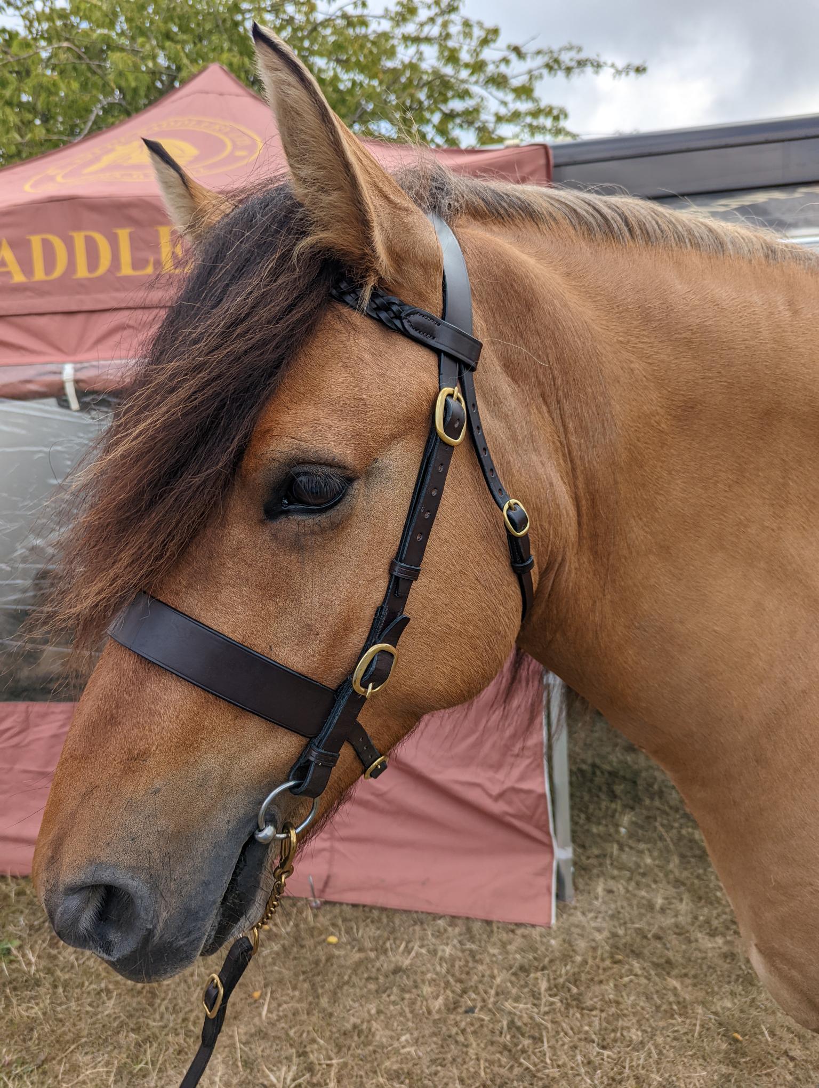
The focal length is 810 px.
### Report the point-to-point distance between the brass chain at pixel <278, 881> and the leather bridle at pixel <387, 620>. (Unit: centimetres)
around 20.4 centimetres

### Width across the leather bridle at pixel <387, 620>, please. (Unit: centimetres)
around 25.9 centimetres

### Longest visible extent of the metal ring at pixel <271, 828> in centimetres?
around 4.9 centimetres

